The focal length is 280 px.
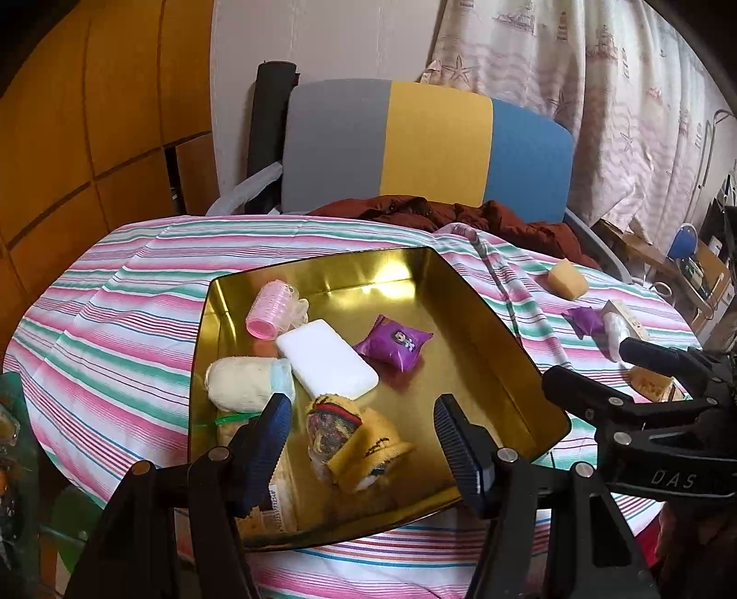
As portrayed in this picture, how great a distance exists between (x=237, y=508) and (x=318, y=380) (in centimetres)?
17.4

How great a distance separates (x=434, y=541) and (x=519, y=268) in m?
0.43

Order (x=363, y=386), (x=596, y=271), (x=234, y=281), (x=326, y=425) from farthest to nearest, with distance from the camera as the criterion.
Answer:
(x=596, y=271)
(x=234, y=281)
(x=363, y=386)
(x=326, y=425)

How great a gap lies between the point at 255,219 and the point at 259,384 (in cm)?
43.2

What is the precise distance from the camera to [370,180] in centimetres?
92.5

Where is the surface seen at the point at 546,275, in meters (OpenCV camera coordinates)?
(0.330, -0.084, 0.426)

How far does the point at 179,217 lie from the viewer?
21.80 inches

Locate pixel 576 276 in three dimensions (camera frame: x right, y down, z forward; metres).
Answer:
(0.362, -0.077, 0.375)

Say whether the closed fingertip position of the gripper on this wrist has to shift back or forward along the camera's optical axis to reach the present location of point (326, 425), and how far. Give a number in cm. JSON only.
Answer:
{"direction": "forward", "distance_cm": 3.8}

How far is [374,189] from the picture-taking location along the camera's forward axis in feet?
3.09

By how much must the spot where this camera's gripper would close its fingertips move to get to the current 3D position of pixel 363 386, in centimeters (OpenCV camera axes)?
(0.2, 2.1, 11.1)

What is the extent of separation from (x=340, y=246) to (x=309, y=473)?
345 mm

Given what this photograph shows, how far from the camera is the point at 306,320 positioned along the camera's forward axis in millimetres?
310

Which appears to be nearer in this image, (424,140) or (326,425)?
(326,425)

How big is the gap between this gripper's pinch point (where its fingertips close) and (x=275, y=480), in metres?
0.10

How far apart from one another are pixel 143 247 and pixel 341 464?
1.924 ft

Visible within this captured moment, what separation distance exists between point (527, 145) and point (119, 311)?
1257 mm

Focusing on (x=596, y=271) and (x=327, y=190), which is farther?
(x=327, y=190)

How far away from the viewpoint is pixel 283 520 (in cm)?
14.7

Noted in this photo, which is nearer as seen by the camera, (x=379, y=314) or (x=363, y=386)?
(x=363, y=386)

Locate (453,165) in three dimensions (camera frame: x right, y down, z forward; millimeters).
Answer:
(321, -551, 851)

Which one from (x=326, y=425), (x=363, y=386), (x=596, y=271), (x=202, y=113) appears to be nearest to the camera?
(x=326, y=425)

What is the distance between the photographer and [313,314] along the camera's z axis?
32.5cm

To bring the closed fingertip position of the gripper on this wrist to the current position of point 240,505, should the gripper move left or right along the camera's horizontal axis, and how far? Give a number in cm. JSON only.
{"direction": "left", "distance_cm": 3.3}

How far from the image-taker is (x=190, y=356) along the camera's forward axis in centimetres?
27.0

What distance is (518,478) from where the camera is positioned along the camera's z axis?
6.2cm

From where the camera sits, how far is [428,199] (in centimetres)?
92.9
